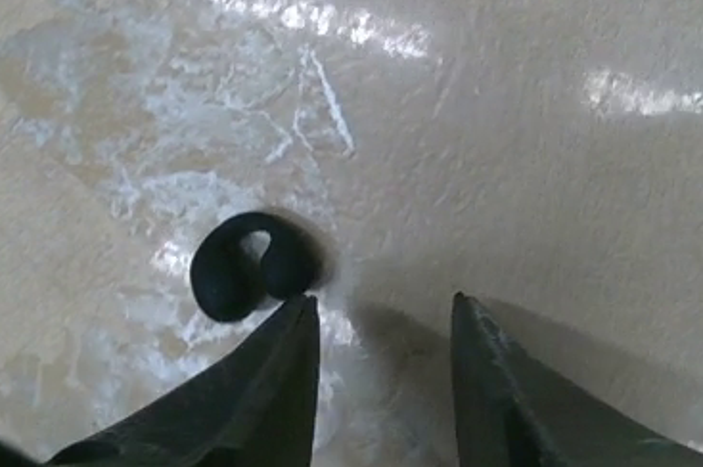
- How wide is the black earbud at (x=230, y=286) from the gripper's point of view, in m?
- Something like 0.018 metres.
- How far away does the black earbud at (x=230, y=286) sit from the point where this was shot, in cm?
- Maybe 16.4 centimetres.
